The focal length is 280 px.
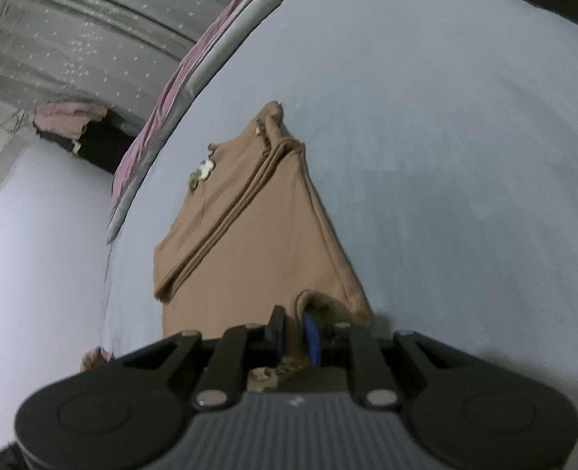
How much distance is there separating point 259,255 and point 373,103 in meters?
0.196

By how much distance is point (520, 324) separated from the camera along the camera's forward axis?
0.114 m

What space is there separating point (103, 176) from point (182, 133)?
2058 mm

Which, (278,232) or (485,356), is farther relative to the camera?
(278,232)

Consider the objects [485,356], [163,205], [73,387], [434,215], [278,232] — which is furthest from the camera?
[163,205]

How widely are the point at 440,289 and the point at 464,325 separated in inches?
1.15

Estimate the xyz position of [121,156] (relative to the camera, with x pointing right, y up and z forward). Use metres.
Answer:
(-1.574, 0.748, 2.282)

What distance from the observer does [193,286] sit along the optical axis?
0.403 metres

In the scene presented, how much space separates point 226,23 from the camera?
76.9 cm

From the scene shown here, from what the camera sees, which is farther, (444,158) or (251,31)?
(251,31)

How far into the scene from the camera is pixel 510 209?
0.449 ft

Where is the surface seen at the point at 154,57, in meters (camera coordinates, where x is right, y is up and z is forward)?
(-1.132, 1.500, 1.871)

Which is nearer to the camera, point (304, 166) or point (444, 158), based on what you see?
point (444, 158)

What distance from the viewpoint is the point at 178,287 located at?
0.442 m

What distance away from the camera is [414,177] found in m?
0.199

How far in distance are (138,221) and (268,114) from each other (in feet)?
2.577

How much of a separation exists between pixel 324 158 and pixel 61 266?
2.255 m

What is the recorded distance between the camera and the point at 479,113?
0.546 feet

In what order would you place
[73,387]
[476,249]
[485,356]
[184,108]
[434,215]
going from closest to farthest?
[73,387] < [485,356] < [476,249] < [434,215] < [184,108]

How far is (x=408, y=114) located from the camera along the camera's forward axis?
0.219m

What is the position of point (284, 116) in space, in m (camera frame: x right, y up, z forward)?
(-0.007, 0.167, 0.380)

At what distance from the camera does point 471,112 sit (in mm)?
172

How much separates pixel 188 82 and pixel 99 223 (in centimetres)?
178.8
